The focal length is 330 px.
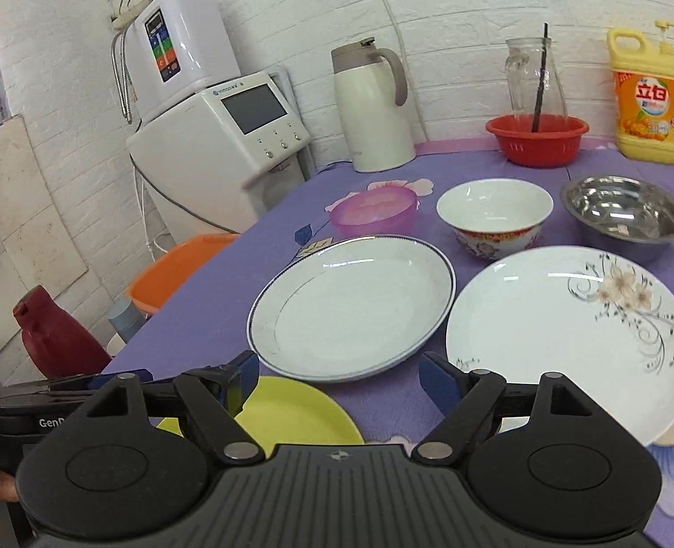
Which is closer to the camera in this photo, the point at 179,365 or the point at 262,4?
the point at 179,365

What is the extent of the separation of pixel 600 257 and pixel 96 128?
115.1 centimetres

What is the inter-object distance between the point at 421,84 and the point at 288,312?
562 mm

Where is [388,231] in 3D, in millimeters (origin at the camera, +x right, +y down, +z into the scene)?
(53, -44, 334)

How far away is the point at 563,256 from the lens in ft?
0.726

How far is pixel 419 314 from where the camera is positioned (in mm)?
247

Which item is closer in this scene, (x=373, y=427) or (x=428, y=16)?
(x=373, y=427)

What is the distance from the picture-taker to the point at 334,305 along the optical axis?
297 mm

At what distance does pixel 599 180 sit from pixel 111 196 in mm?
1115

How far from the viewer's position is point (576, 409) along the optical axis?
0.215 ft

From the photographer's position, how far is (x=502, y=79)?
50.5cm

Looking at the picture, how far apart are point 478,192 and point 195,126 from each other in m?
0.585

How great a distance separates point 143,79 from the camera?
616mm

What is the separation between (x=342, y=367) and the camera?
0.230 m

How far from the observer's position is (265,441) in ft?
0.664

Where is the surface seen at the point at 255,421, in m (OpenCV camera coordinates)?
(-0.060, 0.107, 0.219)

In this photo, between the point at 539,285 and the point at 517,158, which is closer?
the point at 539,285

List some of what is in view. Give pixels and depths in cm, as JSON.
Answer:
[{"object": "jug", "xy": [370, 114], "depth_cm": 55.3}, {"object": "table", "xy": [235, 305], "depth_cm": 36.1}, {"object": "flower plate", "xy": [567, 336], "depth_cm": 19.0}]
